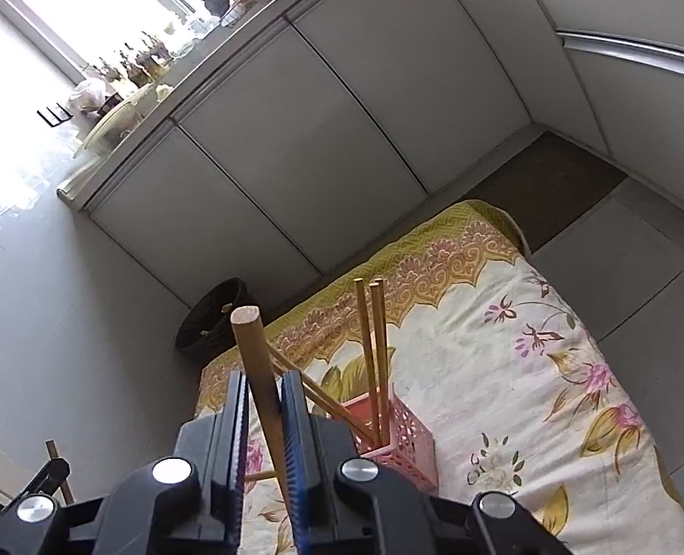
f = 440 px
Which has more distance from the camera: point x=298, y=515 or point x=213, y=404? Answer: point x=213, y=404
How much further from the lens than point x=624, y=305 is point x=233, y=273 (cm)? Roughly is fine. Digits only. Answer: 59
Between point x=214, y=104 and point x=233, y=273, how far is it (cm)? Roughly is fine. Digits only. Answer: 51
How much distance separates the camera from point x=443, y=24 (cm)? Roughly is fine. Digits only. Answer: 101
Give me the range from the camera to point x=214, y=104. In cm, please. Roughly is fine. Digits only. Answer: 105
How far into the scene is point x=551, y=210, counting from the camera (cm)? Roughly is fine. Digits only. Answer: 103
